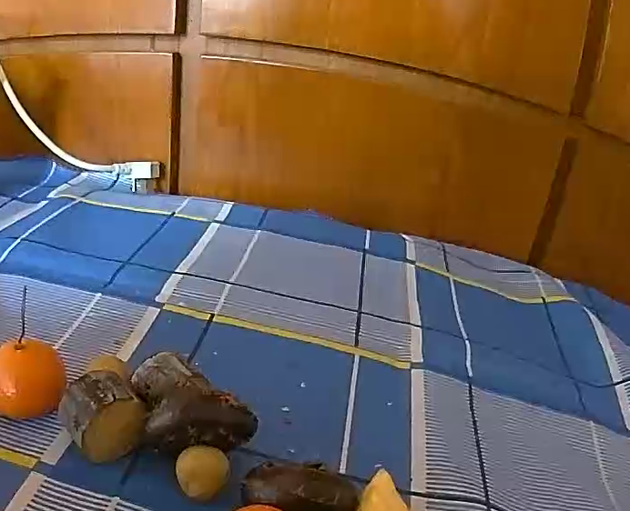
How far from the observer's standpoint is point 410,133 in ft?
1.791

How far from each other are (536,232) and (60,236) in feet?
1.519

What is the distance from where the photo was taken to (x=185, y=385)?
247 millimetres

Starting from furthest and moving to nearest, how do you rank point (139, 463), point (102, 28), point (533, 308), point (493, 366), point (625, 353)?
point (102, 28) > point (533, 308) > point (625, 353) > point (493, 366) > point (139, 463)

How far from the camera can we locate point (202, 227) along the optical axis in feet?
1.595

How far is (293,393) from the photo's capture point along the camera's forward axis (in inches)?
12.00

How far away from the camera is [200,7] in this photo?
1.699ft

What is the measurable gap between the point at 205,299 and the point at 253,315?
36 millimetres

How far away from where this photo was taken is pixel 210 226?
1.604ft

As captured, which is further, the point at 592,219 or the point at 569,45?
the point at 592,219

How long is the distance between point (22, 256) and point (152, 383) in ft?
0.678

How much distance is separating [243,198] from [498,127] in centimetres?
27.3

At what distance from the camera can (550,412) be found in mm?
342

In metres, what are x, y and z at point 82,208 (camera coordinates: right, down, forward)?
(-0.207, -0.051, 0.483)

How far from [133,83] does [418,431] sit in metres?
0.441

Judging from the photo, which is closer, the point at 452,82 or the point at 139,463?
the point at 139,463

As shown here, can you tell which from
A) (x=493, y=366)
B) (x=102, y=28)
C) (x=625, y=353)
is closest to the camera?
(x=493, y=366)

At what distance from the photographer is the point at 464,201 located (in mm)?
566

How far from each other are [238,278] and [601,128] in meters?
0.404

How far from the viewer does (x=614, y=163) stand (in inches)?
20.85

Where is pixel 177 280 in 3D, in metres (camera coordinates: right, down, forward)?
(-0.097, 0.017, 0.392)

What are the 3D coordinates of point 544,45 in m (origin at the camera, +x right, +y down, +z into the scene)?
(0.230, -0.219, 0.494)
